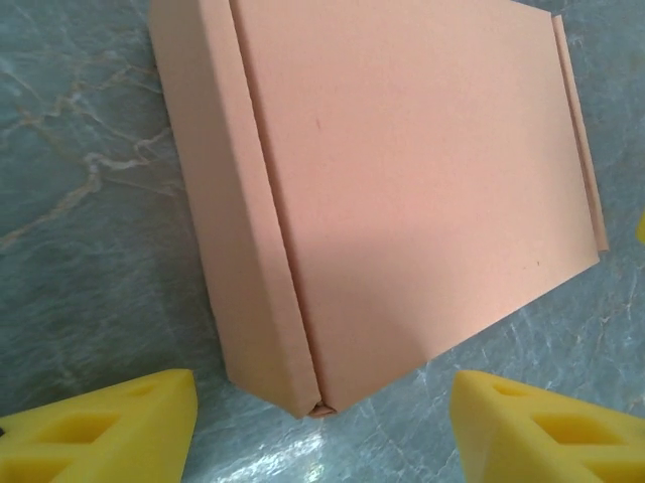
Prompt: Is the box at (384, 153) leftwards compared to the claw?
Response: No.

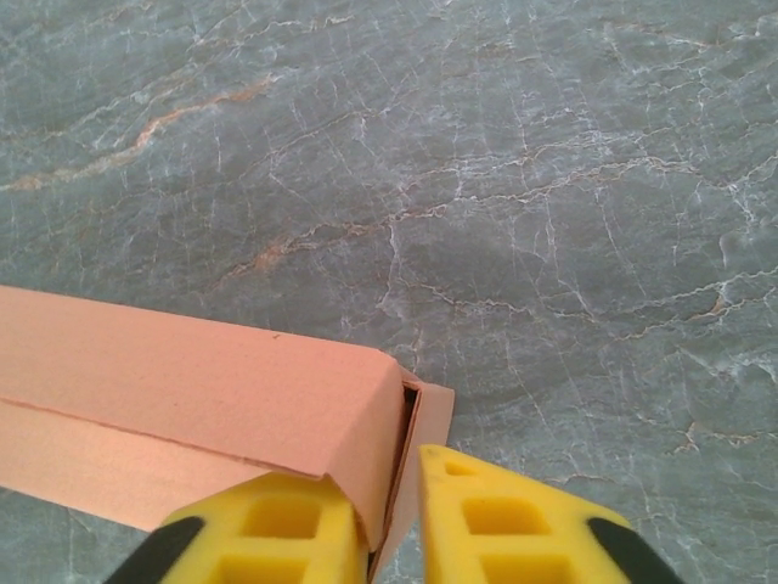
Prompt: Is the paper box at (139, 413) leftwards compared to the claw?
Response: Yes.

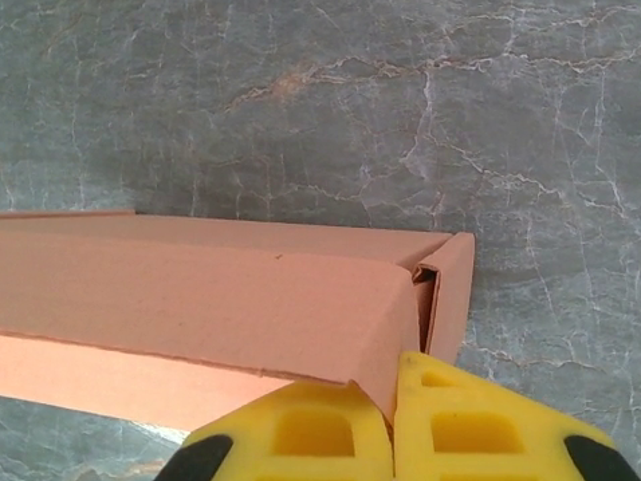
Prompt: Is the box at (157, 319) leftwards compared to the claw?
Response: Yes.

